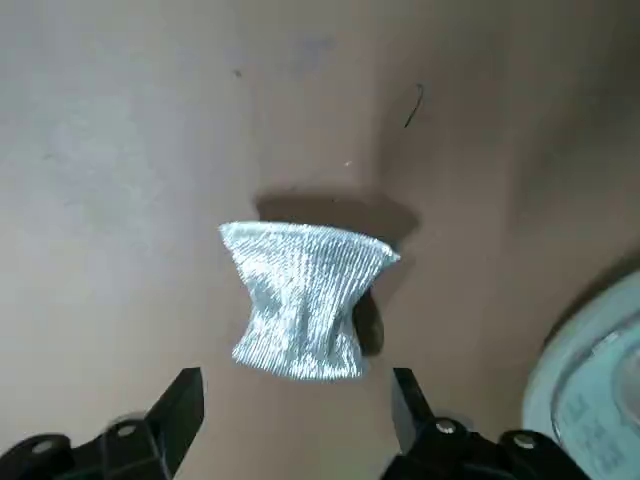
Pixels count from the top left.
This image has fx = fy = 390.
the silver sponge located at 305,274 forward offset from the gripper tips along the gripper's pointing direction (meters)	0.06
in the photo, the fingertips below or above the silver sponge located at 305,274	below
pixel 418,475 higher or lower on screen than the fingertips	lower
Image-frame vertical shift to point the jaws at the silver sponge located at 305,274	up
